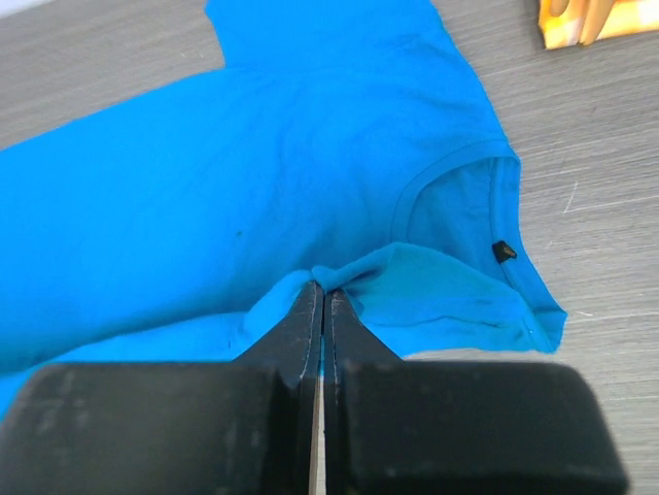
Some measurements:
Input: distance camera pixel (590, 256)
Report lengths in cm. Leave out the unit.
Output: 32.5
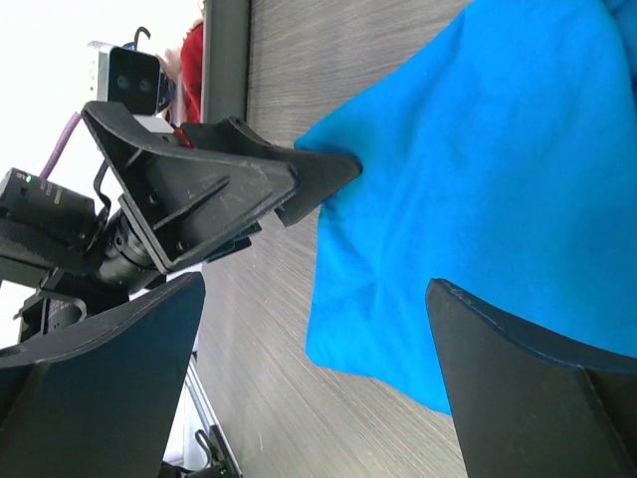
Input: distance camera pixel (103, 23)
Report lengths in cm. Leave out the unit.
Output: 60.6
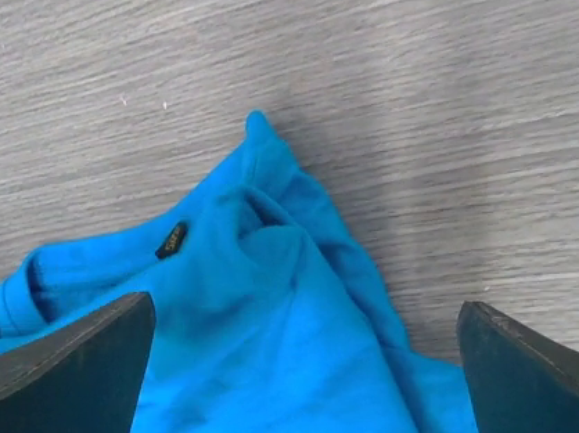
Input: distance camera pixel (450, 56)
Report lengths in cm. Leave out the unit.
Output: 19.3
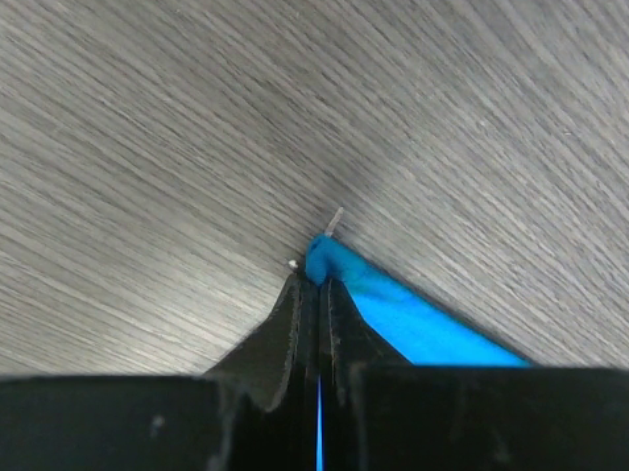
Input: distance camera pixel (95, 347)
Report lengths in cm. Leave out the unit.
Output: 16.4
